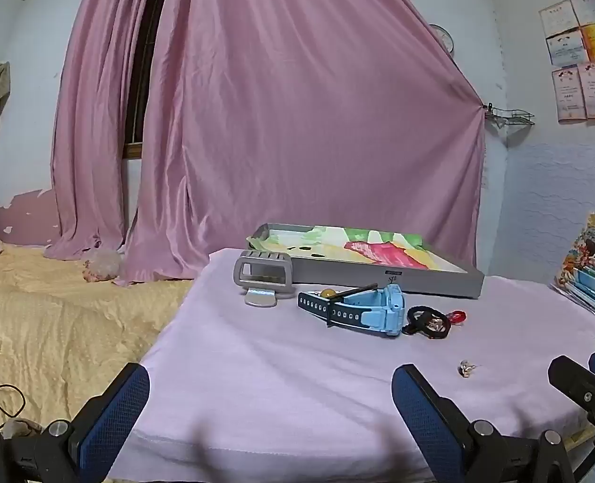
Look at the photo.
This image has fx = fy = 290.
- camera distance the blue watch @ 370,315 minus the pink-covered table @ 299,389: 0.074 m.
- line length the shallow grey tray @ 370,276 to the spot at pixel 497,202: 1.411 m.
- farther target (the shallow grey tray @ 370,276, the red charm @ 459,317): The shallow grey tray.
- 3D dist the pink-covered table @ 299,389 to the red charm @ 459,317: 0.224 m.
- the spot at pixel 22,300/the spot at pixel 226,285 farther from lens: The spot at pixel 22,300.
